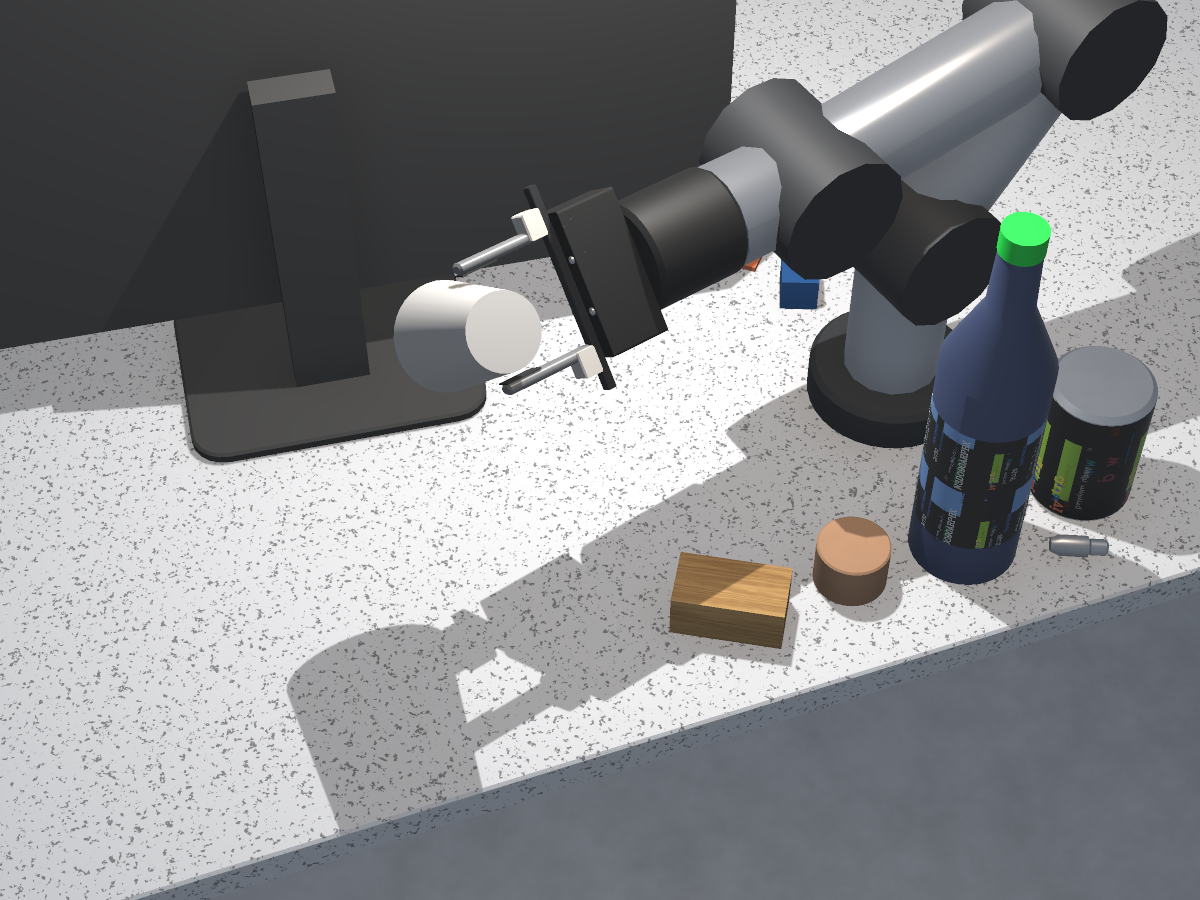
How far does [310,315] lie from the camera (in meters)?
1.533

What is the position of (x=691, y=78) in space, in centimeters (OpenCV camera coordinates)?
(6.4, -26.0, 148.7)

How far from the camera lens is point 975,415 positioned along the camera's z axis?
1.348 m

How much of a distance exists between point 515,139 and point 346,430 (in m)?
0.248

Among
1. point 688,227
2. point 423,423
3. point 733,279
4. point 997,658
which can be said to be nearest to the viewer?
point 688,227

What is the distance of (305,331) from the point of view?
1.544m

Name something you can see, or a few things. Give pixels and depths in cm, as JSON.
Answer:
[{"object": "cup", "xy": [464, 334], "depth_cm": 123.4}, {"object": "bottle", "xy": [987, 419], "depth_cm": 134.7}]

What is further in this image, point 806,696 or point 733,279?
point 733,279

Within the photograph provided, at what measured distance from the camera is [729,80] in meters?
1.497

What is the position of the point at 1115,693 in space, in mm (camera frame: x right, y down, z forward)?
(613, 290, 2530)

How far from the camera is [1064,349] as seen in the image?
5.325 feet

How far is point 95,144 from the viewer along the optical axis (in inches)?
55.41

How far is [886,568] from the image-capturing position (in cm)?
145.0

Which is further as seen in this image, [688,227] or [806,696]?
[806,696]

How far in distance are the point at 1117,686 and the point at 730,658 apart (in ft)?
4.038

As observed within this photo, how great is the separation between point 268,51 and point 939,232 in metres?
0.456

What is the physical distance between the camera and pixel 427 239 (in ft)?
5.057

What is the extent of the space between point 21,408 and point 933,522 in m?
0.677
